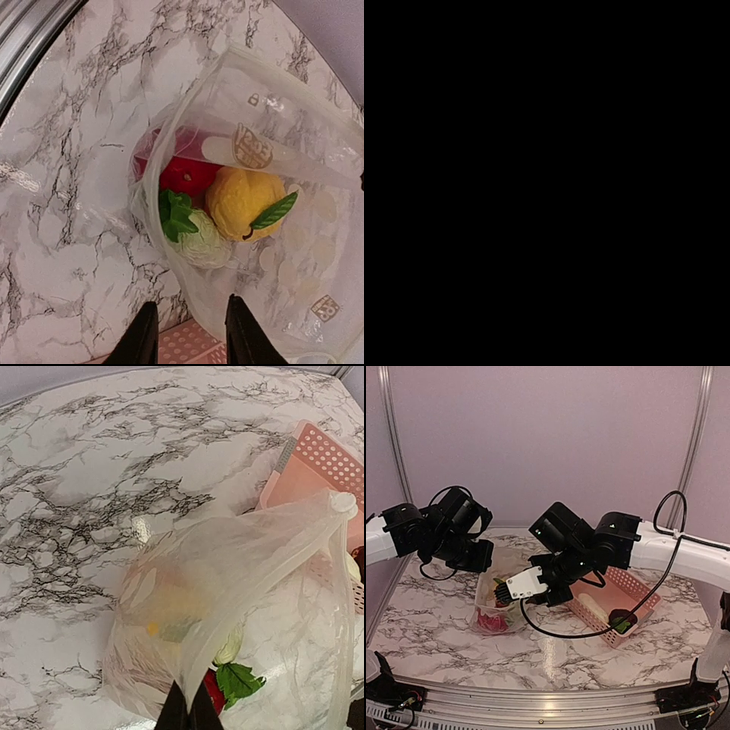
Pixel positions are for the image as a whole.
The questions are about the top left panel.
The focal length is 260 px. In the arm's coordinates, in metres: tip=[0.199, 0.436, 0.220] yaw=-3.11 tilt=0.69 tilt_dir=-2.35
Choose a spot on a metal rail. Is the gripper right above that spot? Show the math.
Metal rail: pixel (3, 46)
Where the gripper would land: (91, 228)
Gap right in the picture ≈ -0.112 m
Gap up in the picture ≈ 0.201 m
Picture right, in the arm's axes = (cos(yaw), sin(yaw)) = (cos(-3.11), sin(-3.11)) = (-1.000, -0.032)
Picture up, in the arm's axes = (-sin(yaw), cos(yaw)) = (0.032, -1.000)
Move = gap right · picture right + gap up · picture up = -0.112 · (-1.000, -0.032) + 0.201 · (0.032, -1.000) = (0.118, -0.197) m
New position = tip + move = (0.199, 0.436) + (0.118, -0.197) = (0.317, 0.239) m
Length of the move = √(0.118² + (-0.197)²) = 0.230 m
Lined up (within 0.02 m)? 0.230 ≥ 0.02, so no
